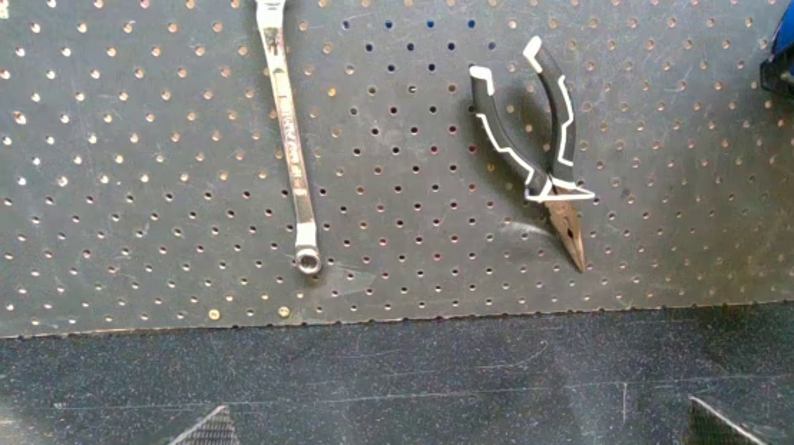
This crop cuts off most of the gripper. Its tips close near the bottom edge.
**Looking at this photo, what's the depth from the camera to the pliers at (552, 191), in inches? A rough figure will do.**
12 inches

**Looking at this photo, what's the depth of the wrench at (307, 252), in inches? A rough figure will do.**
13 inches

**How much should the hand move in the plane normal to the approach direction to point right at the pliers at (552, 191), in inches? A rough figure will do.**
2 inches right, then 1 inch down

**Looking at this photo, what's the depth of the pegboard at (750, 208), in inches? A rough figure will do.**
14 inches

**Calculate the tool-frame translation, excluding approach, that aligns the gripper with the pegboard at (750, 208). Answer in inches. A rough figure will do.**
8 inches right, then 2 inches down

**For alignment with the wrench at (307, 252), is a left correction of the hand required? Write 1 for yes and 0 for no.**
1

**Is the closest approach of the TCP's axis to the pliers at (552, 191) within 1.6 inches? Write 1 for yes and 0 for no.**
0

